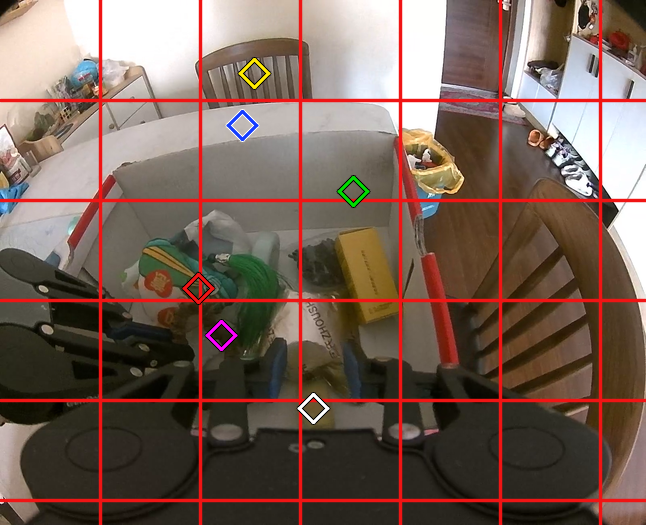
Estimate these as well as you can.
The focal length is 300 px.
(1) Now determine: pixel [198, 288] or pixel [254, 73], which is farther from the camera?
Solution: Pixel [254, 73]
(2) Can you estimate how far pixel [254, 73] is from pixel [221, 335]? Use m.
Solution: 1.166 m
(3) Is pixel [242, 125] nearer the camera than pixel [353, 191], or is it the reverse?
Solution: Pixel [353, 191]
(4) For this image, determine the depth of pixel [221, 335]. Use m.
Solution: 0.205 m
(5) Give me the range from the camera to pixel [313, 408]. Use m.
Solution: 0.200 m
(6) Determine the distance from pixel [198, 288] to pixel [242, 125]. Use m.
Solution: 0.385 m
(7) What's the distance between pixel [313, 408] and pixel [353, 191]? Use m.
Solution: 0.187 m
